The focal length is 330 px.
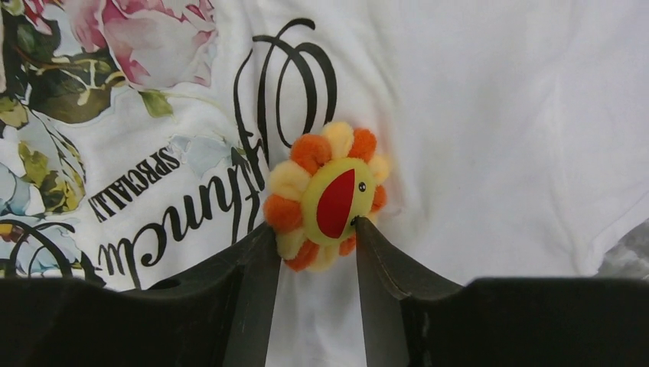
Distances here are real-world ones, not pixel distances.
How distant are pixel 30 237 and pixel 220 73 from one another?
111mm

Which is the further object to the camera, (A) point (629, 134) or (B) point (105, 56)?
(A) point (629, 134)

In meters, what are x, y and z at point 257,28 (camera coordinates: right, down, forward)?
(-0.028, -0.059, 0.127)

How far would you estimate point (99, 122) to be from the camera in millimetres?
129

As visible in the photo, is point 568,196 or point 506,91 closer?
point 506,91

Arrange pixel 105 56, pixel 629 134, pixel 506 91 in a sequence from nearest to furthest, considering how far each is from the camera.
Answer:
pixel 105 56, pixel 506 91, pixel 629 134

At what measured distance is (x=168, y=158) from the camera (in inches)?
5.48

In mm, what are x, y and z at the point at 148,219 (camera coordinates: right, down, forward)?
(-81, 16, 147)

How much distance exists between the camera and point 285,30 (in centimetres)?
12.9

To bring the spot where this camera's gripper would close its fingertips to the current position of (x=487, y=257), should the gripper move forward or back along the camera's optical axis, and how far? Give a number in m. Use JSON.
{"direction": "forward", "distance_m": 0.046}

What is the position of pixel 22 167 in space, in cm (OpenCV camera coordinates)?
(-12.4, -0.6, 13.2)

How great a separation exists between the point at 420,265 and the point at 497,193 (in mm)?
108

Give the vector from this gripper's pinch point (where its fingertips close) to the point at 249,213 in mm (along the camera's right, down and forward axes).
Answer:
(-32, -4, 3)

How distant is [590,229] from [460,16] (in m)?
0.159

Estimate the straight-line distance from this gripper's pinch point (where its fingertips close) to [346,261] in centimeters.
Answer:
3.8

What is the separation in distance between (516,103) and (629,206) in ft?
0.378

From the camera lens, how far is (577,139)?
0.175m

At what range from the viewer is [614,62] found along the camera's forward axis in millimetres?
163

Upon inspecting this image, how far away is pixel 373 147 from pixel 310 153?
0.032 metres

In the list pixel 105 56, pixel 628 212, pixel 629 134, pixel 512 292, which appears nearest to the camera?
pixel 512 292

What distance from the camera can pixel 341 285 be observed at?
184 millimetres

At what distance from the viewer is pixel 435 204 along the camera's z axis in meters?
0.172

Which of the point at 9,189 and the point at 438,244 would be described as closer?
the point at 9,189

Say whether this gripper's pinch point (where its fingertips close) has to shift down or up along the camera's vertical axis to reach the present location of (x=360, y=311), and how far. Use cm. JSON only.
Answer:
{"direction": "down", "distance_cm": 1.7}

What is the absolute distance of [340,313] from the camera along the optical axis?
7.58 inches

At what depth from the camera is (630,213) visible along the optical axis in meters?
0.204

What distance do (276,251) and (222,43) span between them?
81 mm
